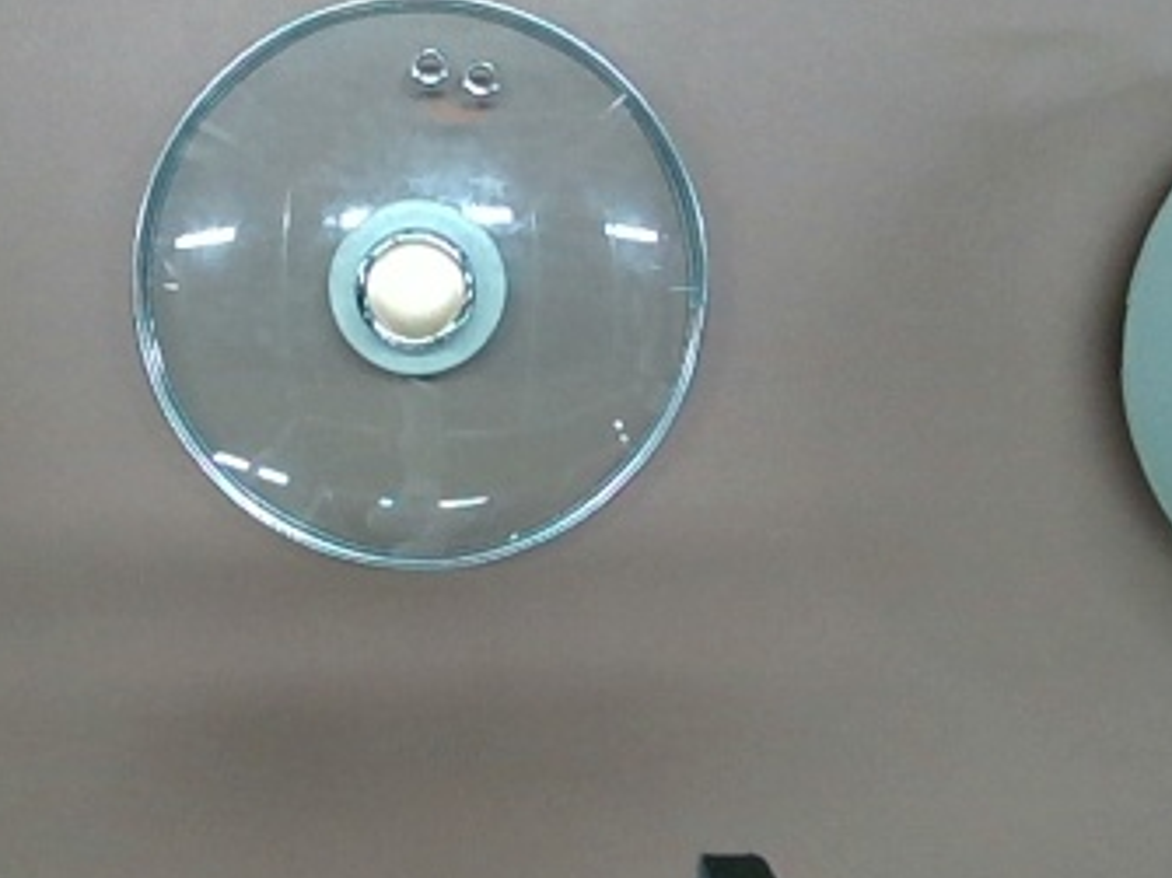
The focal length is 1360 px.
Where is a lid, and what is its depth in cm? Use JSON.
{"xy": [425, 257], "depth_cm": 52.6}
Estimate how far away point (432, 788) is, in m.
0.594
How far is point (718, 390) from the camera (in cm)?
57.3
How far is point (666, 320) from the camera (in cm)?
56.9
